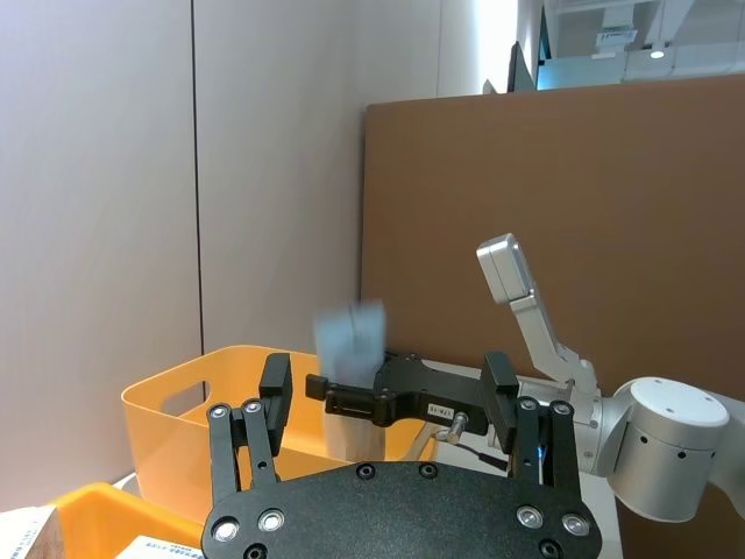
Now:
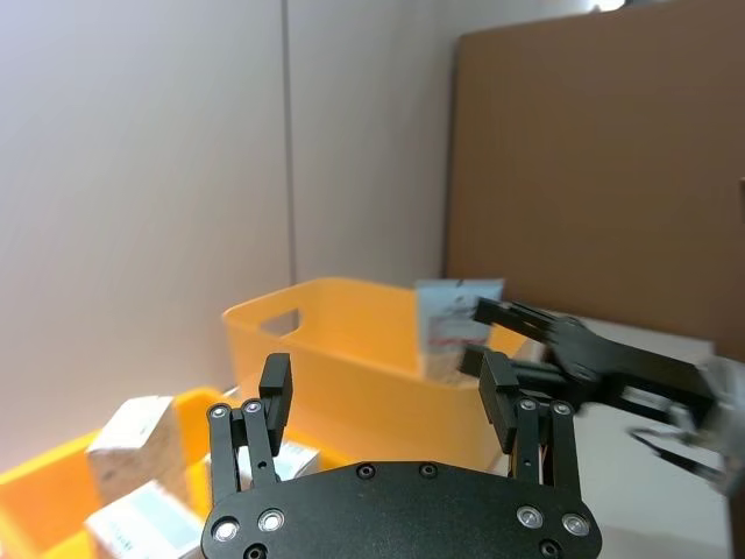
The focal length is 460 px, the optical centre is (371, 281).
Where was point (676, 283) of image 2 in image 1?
[567, 337]
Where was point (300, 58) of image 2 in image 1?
[210, 127]
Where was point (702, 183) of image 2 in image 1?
[581, 248]
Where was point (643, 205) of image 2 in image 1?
[534, 267]
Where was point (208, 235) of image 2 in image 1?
[105, 308]
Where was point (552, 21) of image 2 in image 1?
[449, 101]
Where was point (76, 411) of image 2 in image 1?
out of view
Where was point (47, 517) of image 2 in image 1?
out of view
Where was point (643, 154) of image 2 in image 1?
[532, 221]
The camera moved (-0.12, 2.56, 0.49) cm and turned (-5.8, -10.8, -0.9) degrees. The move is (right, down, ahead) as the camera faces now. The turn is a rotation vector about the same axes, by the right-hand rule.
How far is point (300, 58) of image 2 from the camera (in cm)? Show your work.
Same point in image 1: (210, 127)
Lens distortion: small
With the camera's turn undone = (210, 127) rotated by (5.8, 10.8, 0.9) degrees = (301, 80)
Shift in y = 80 − 58 = 22 px
Pixels from centre = 80 − 281 = -201 px
Depth = (focal length × move down − pixels from centre × move ahead) ÷ shift = (460 × 2.56 − (-201) × 0.49) ÷ 22 = (1177.6 − (-98.49)) ÷ 22 = 1276.09 ÷ 22 = 58.0 cm
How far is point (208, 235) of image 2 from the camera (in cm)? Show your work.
Same point in image 1: (105, 308)
Lens distortion: small
With the camera's turn undone = (105, 308) rotated by (5.8, 10.8, 0.9) degrees = (211, 258)
Shift in y = 258 − 235 = 23 px
Pixels from centre = 258 − 281 = -23 px
Depth = (focal length × move down − pixels from centre × move ahead) ÷ shift = (460 × 2.56 − (-23) × 0.49) ÷ 23 = (1177.6 − (-11.27)) ÷ 23 = 1188.87 ÷ 23 = 51.7 cm
